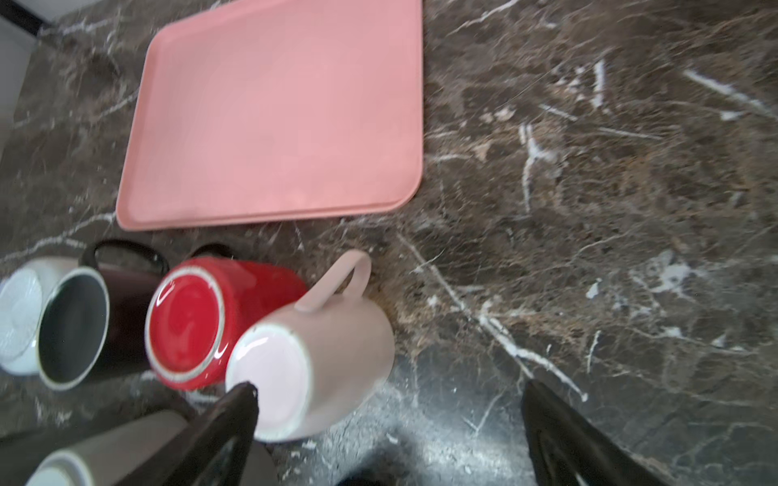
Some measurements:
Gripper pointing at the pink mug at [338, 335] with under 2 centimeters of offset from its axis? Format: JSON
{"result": false}
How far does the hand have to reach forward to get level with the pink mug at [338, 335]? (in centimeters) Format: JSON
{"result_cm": 5.6}
